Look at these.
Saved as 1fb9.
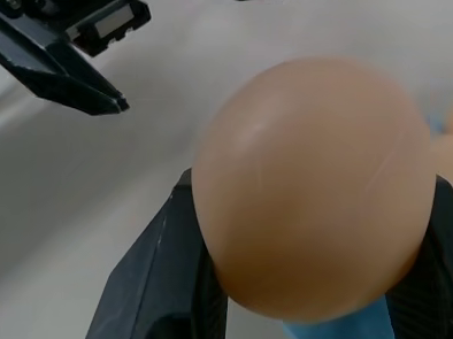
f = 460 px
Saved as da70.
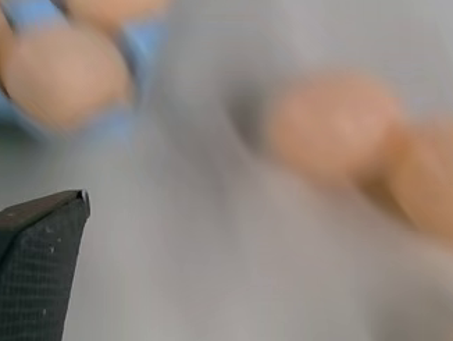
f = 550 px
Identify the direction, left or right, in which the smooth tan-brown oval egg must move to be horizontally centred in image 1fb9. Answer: left
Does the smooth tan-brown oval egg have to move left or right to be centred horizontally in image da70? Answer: right
